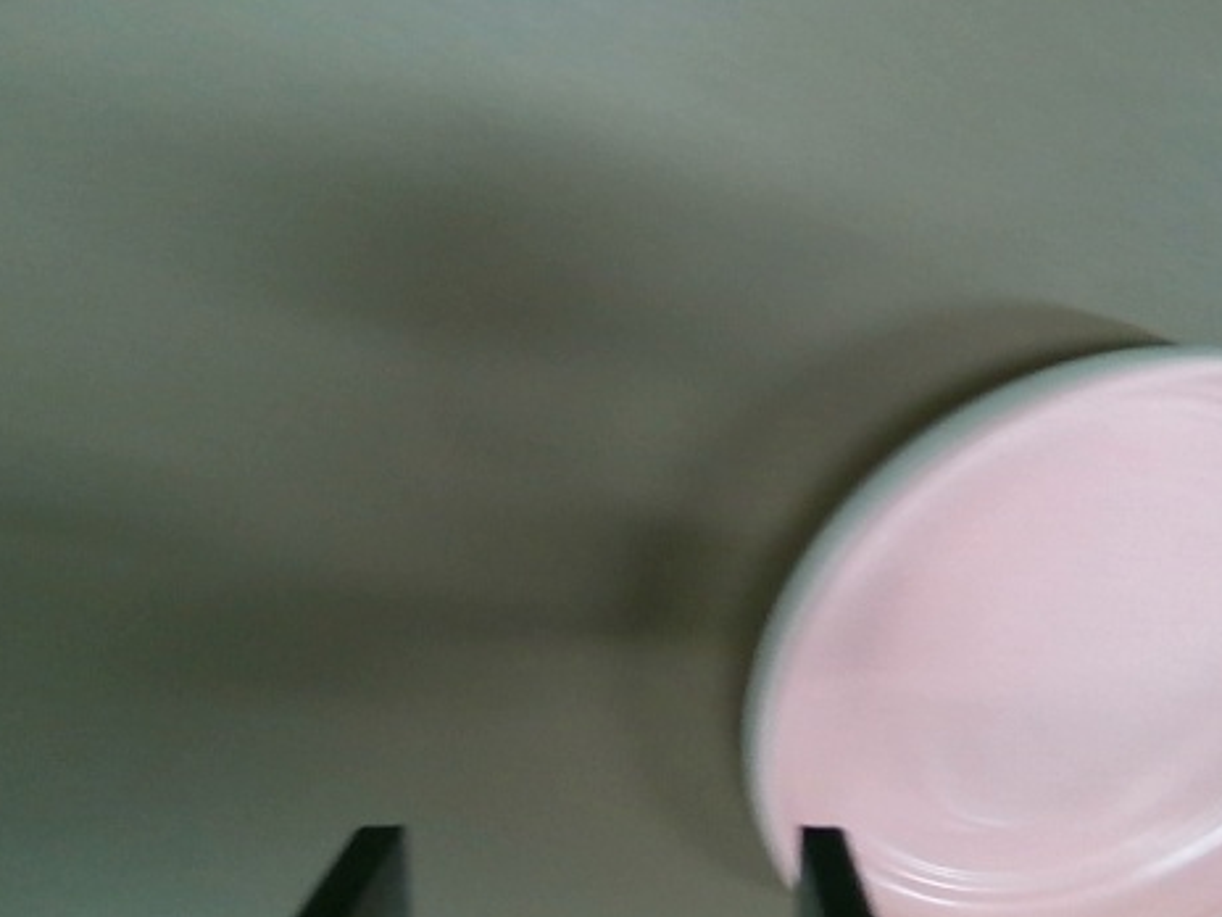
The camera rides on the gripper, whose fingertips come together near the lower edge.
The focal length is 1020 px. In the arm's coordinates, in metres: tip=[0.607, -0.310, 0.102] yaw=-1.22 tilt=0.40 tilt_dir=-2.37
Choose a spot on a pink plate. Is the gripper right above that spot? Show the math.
Pink plate: pixel (1117, 649)
Spot straight below the gripper: (549, 555)
Offset right in the image ≈ 0.158 m
Offset up in the image ≈ -0.044 m
Image right, in the arm's axes = (cos(yaw), sin(yaw)) = (cos(-1.22), sin(-1.22)) = (0.344, -0.939)
Image up, in the arm's axes = (-sin(yaw), cos(yaw)) = (0.939, 0.344)
Move = offset right × image right + offset up × image up = 0.158 × (0.344, -0.939) + (-0.044) × (0.939, 0.344) = (0.013, -0.163) m
Target = tip + move = (0.607, -0.310) + (0.013, -0.163) = (0.620, -0.473) m
Distance to move = √(0.013² + (-0.163)²) = 0.164 m
Lined up (within 0.02 m)? 0.164 ≥ 0.02, so no
